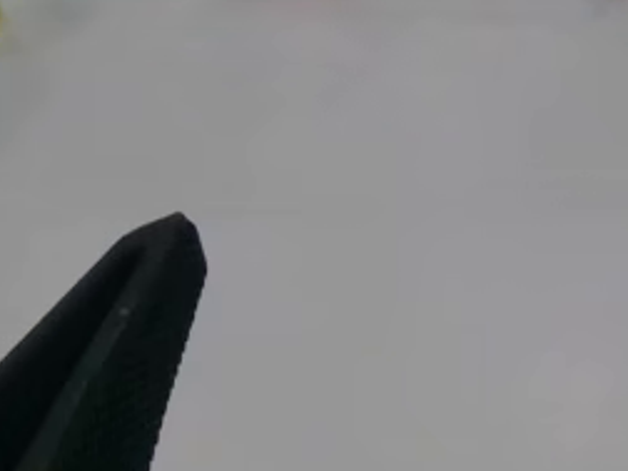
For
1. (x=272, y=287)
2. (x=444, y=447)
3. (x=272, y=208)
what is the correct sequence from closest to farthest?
(x=444, y=447), (x=272, y=287), (x=272, y=208)

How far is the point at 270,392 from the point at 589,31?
299 mm

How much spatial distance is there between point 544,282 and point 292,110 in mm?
166

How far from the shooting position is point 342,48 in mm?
458

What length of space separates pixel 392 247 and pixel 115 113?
17.2cm

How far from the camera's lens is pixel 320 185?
0.366 meters

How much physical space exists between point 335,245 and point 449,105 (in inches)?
4.56

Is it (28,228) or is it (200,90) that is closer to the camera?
(28,228)

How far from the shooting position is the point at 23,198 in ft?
1.238

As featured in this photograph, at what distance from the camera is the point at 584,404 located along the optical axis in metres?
0.262

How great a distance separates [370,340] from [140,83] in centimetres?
21.9

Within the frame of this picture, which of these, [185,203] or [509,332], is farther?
[185,203]

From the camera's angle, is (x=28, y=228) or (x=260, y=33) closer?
(x=28, y=228)

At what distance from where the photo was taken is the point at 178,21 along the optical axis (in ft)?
1.629

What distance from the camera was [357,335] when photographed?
297mm

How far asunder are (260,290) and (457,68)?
0.611 ft

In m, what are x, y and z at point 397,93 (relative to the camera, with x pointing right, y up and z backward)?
(0.044, 0.072, -0.418)

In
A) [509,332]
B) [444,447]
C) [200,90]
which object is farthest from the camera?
[200,90]

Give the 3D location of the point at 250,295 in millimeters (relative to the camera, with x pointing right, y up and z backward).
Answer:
(-23, -23, -319)

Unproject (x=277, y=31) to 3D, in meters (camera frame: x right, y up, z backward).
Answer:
(-0.018, 0.116, -0.478)

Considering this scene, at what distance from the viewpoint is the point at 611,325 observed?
28.6 centimetres

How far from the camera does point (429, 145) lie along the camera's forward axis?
382 mm

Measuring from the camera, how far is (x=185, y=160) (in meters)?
0.389
